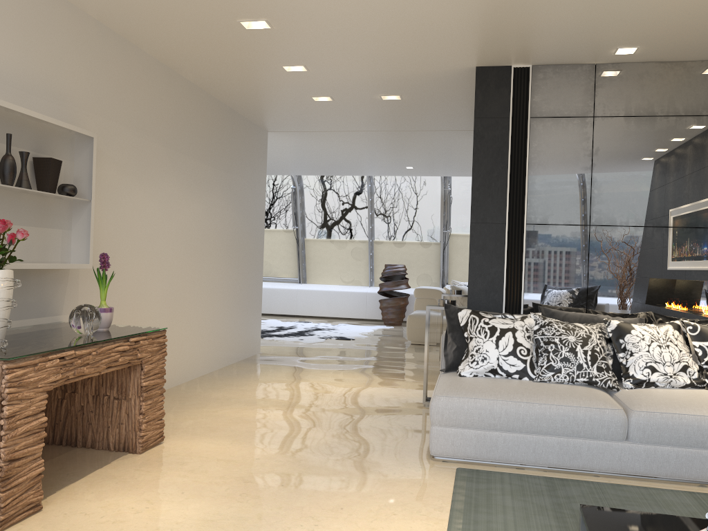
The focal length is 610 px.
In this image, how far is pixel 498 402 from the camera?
3745mm

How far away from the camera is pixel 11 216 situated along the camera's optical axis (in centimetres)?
344

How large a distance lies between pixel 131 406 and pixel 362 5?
2939 millimetres

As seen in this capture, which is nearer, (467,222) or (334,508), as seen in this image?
(334,508)

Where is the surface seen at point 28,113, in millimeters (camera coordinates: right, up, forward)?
(-1879, 881, 3542)

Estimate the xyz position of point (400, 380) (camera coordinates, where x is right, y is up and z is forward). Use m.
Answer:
(0.49, -1.21, 6.46)

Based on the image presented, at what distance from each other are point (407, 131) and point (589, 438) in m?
4.96

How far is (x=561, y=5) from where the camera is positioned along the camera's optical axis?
153 inches

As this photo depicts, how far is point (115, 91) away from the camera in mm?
4668

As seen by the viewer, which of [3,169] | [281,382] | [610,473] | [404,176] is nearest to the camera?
[3,169]

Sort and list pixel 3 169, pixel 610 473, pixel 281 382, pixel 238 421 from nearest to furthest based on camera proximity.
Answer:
1. pixel 3 169
2. pixel 610 473
3. pixel 238 421
4. pixel 281 382

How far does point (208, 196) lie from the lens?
6.34m

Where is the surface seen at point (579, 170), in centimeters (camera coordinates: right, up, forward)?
(182, 77, 497)

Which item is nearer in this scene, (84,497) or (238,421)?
(84,497)

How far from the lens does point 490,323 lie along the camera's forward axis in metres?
4.39

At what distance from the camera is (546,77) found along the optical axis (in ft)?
16.5

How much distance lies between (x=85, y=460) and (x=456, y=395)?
226 centimetres

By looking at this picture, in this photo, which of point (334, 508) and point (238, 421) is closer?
point (334, 508)

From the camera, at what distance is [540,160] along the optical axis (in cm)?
503

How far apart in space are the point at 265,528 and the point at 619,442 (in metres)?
2.13

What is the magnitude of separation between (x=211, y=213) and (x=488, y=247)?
2956mm

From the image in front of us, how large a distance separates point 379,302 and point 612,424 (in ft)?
30.9

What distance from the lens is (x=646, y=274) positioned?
16.0ft
